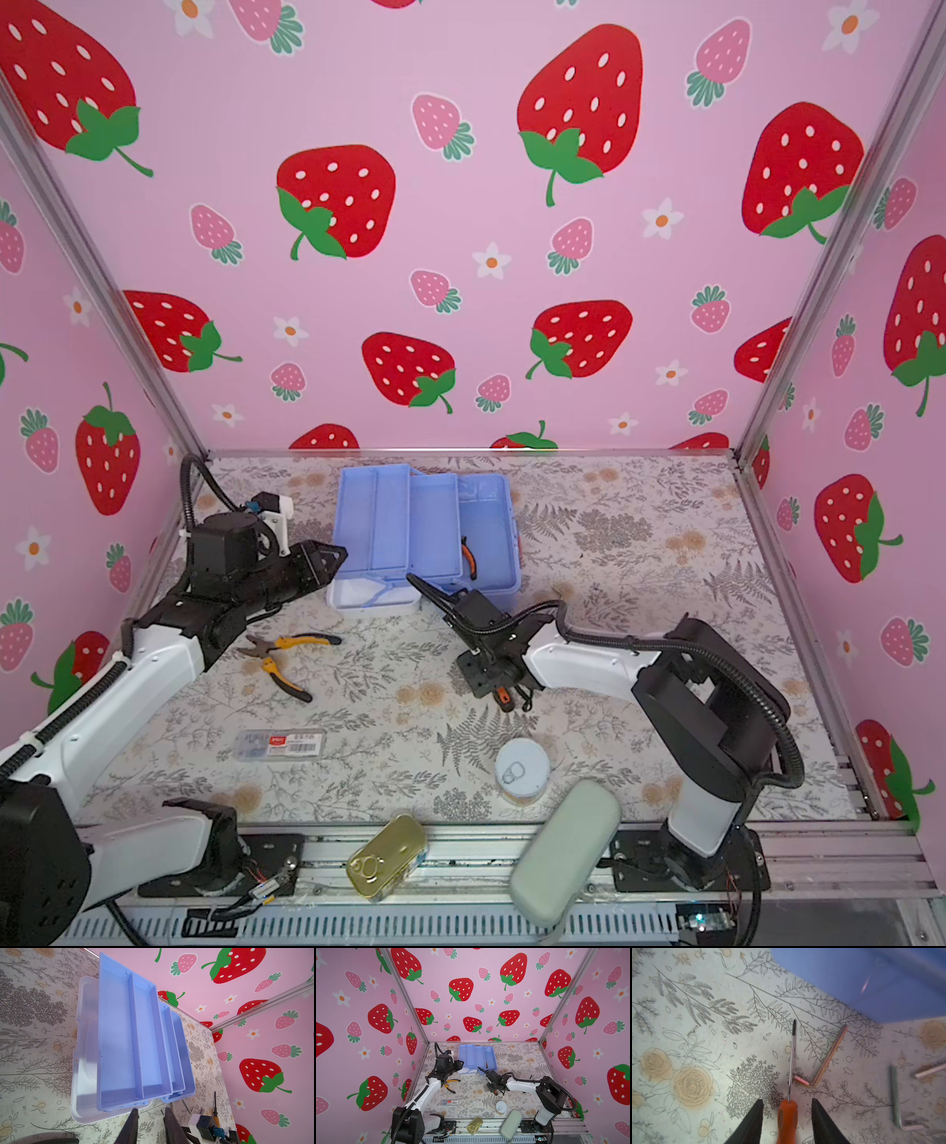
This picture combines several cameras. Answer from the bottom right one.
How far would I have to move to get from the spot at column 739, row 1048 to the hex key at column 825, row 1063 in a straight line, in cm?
~8.5 centimetres
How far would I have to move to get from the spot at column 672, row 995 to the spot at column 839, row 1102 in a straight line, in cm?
~19.4 centimetres
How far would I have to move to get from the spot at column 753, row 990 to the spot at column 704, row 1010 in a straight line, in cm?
~5.1 centimetres
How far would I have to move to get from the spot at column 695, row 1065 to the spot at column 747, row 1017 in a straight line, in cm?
~6.8 centimetres
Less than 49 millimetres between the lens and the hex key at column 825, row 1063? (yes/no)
no
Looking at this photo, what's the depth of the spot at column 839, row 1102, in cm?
Estimated at 11.3 centimetres.
